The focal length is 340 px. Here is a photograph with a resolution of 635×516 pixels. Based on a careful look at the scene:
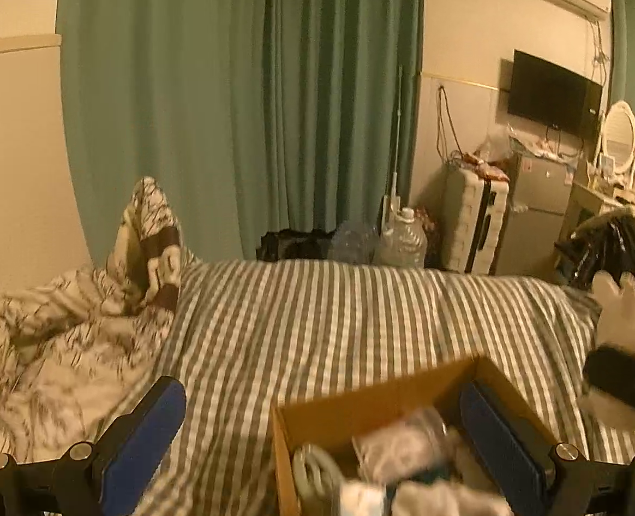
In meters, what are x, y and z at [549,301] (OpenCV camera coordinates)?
(0.423, 0.071, 0.502)

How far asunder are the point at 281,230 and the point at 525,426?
2301mm

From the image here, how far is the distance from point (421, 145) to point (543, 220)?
2.892ft

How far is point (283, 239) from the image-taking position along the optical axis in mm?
2235

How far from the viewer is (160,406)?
85 millimetres

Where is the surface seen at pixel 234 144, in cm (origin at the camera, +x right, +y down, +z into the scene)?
(-39.5, -54.8, 151.7)

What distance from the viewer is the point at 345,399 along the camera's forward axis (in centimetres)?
28.4

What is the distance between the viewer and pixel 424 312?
507 millimetres

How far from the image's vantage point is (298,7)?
167.9 centimetres

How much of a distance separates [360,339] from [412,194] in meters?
1.854

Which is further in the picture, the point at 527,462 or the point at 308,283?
the point at 308,283

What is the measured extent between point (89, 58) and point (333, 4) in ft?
5.477

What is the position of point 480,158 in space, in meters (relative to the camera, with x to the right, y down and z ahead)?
(0.970, -0.611, 1.784)

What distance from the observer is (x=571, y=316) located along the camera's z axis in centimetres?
45.3

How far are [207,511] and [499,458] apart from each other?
31.4 cm

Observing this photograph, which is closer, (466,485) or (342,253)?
(466,485)

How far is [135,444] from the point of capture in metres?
0.068

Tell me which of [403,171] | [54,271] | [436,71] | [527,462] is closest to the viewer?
[527,462]

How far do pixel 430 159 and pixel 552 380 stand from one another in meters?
1.863

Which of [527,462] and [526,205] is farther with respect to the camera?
[526,205]

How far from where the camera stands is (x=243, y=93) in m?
1.545

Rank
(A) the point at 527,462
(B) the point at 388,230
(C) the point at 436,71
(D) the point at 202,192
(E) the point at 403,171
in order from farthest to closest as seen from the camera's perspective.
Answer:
(E) the point at 403,171
(C) the point at 436,71
(B) the point at 388,230
(D) the point at 202,192
(A) the point at 527,462

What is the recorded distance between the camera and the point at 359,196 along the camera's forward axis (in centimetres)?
223.1
